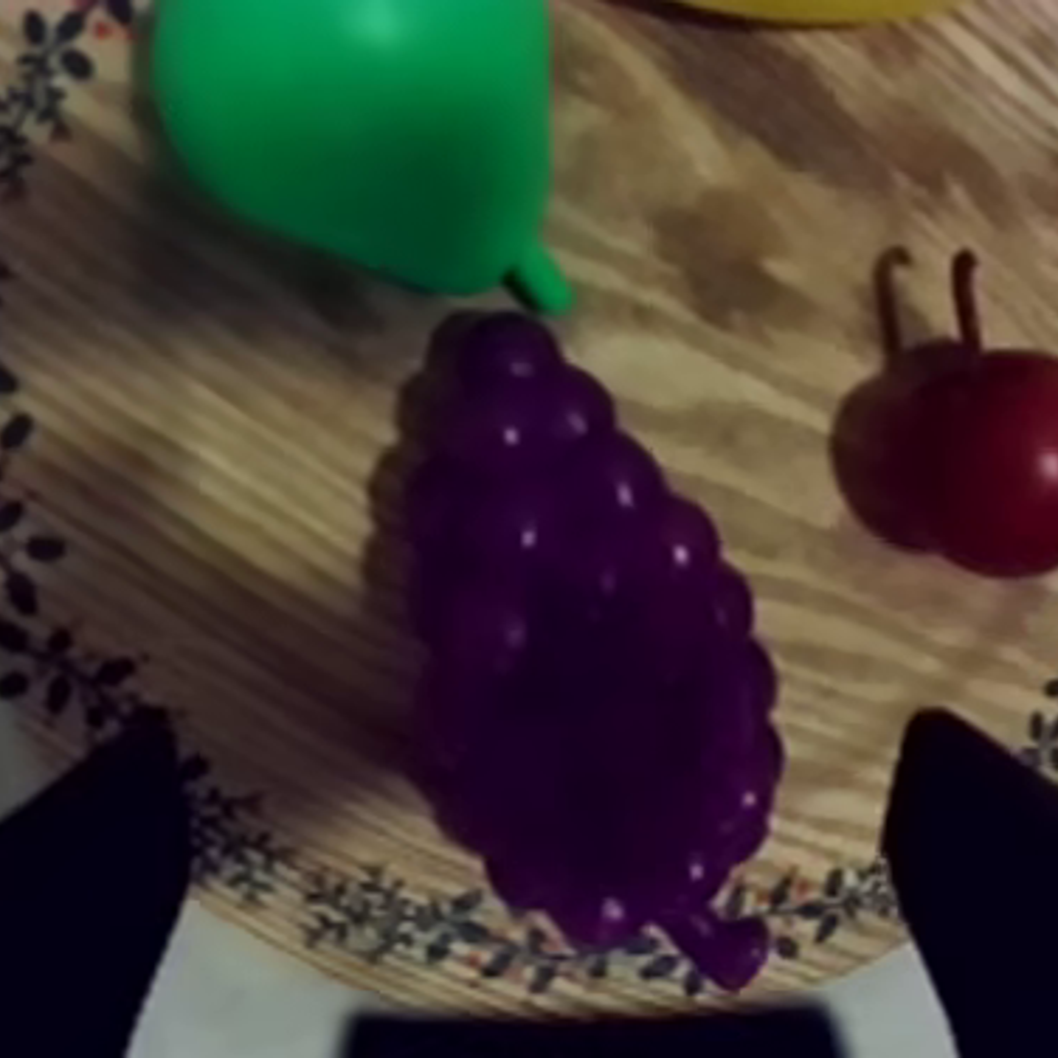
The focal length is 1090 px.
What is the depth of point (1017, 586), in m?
0.25
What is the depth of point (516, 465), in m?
0.19
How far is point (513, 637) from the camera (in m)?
0.18
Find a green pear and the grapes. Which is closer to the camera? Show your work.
Green pear: at (370, 130), depth ≈ 16.1 cm
Grapes: at (583, 662), depth ≈ 18.4 cm
Comparison: 16.1 < 18.4
Closer to the camera: green pear
